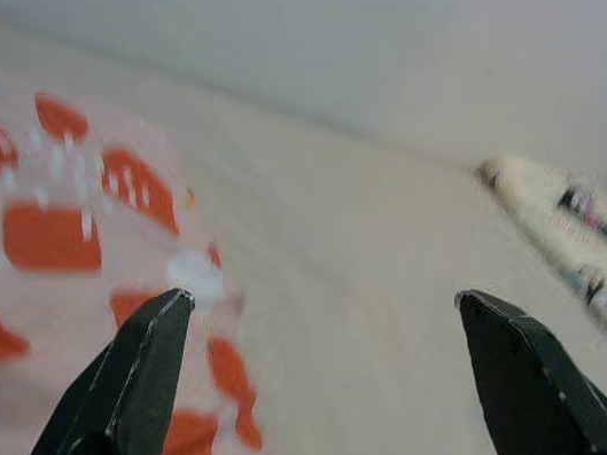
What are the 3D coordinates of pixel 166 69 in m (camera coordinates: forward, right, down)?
(0.805, -0.240, -0.278)

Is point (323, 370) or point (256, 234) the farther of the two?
point (256, 234)

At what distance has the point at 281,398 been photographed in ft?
1.305

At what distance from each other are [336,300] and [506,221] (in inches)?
24.53

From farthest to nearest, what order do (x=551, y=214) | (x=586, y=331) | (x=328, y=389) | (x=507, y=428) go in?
(x=551, y=214) > (x=586, y=331) > (x=328, y=389) > (x=507, y=428)

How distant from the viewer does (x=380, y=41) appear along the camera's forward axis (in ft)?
2.892

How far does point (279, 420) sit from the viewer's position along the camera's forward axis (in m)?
0.375

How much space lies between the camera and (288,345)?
1.494 ft

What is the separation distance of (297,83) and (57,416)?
0.866 meters

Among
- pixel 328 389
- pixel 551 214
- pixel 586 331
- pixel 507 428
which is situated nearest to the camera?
pixel 507 428

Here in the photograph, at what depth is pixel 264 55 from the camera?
2.729 ft

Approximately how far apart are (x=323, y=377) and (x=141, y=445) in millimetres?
381

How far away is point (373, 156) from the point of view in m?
0.942

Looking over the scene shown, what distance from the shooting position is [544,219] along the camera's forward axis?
1033 mm

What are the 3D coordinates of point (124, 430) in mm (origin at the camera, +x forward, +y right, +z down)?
(72, -28, 32)

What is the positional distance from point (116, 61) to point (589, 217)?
115.4 centimetres

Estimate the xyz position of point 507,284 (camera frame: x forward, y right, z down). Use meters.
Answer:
(0.793, 0.343, 0.097)

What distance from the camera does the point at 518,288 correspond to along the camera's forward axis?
2.633 feet

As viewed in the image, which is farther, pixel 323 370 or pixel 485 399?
pixel 323 370

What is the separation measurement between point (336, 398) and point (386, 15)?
27.63 inches

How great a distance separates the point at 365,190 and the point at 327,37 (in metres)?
0.294

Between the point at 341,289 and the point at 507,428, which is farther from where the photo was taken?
the point at 341,289

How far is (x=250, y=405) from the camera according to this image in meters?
0.359
